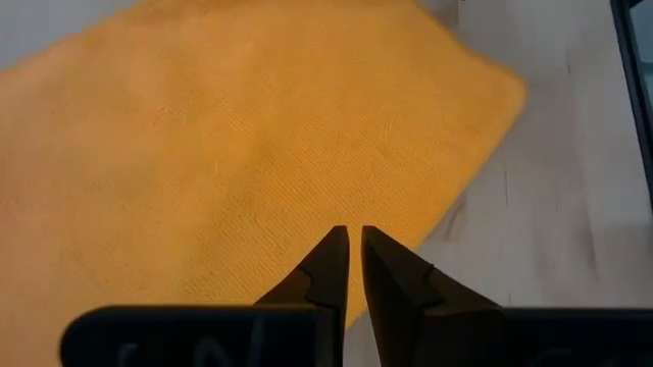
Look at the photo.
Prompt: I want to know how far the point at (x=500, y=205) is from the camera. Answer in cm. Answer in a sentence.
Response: That's 19.6 cm.

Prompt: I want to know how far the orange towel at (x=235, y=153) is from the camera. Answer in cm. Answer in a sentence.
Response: That's 16.5 cm.

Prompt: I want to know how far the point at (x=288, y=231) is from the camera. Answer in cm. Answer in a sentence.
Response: That's 16.1 cm.

